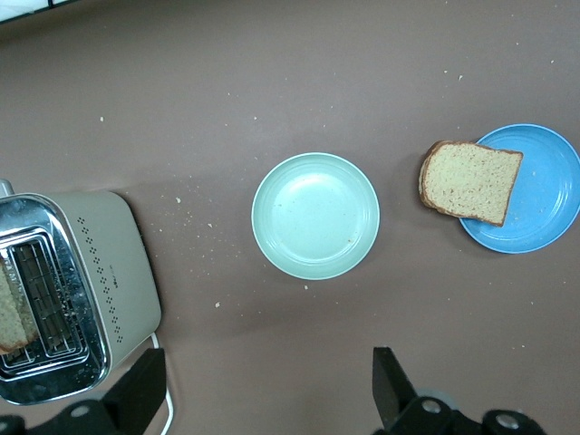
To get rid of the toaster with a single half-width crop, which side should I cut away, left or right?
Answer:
left
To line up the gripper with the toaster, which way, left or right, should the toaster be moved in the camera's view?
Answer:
right
